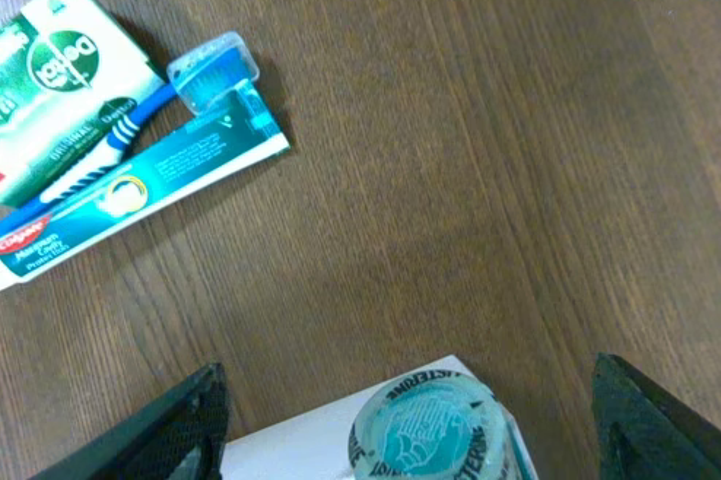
Rotate the picture 90 degrees clockwise: which edge, top or bottom, is the soap box at (32, 98) now closer to? -> Top
From the camera's view, does the teal toothpaste tube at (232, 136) add to the count of things on the gripper's left side? -> Yes
